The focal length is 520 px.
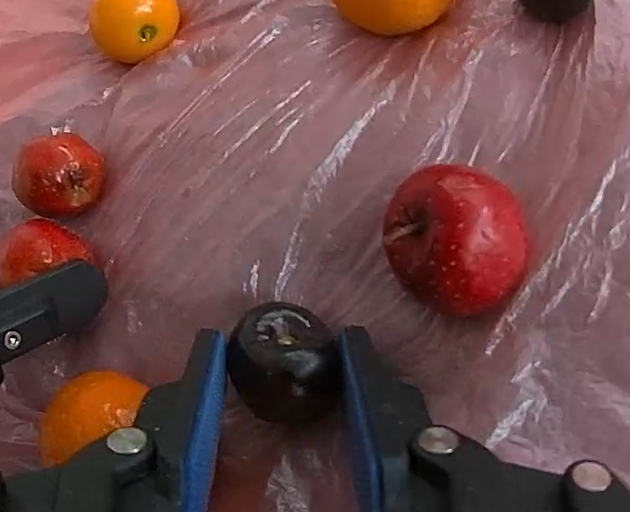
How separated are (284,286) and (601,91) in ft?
0.319

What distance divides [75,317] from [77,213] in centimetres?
4.3

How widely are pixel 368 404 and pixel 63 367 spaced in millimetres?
97

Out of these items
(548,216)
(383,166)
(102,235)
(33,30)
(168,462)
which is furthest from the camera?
(33,30)

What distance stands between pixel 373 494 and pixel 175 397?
4.1 centimetres

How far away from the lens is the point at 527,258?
0.105 meters

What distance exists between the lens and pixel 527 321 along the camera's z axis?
0.102 meters

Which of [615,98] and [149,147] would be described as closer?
[615,98]

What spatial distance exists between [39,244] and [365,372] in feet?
0.345

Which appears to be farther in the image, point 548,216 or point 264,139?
point 264,139

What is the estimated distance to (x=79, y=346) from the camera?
5.54 inches

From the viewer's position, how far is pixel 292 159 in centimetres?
14.2

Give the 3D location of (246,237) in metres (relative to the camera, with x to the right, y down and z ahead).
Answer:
(-0.018, -0.005, 0.136)

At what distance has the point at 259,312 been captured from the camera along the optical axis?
116mm

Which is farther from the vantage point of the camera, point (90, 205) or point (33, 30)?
point (33, 30)

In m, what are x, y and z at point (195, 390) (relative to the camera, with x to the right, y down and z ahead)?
(-0.022, 0.026, 0.095)

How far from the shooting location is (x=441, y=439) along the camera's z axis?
81 mm

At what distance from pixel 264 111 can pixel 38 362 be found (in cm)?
10.7

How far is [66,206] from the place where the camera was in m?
0.156

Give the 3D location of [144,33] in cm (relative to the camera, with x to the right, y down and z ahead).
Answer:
(-6.6, -8.6, 18.0)

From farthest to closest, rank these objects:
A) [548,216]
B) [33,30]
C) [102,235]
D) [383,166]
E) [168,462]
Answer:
[33,30] → [102,235] → [383,166] → [548,216] → [168,462]

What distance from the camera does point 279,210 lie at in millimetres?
136

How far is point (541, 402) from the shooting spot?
9.4 cm
